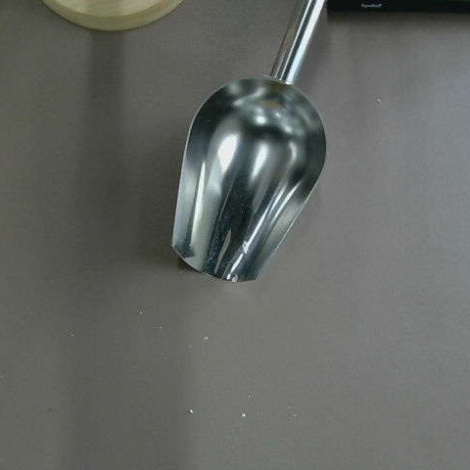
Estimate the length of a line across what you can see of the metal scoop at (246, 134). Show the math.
Real size ≈ 9.3 cm
Edges: (191, 123), (325, 150)
Size in pixels = √((325 − 191)² + (150 − 123)²) = 137 px
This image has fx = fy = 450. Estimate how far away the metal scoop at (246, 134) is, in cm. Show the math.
Distance from the camera = focal length × real size / size in pixels = 450 × 9.3 / 137 = 30.5 cm
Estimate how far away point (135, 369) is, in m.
0.343
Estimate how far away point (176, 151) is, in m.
0.353
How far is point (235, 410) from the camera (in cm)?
34.2
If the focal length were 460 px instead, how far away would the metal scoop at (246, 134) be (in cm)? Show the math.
Distance from the camera = focal length × real size / size in pixels = 460 × 9.3 / 137 = 31.2 cm
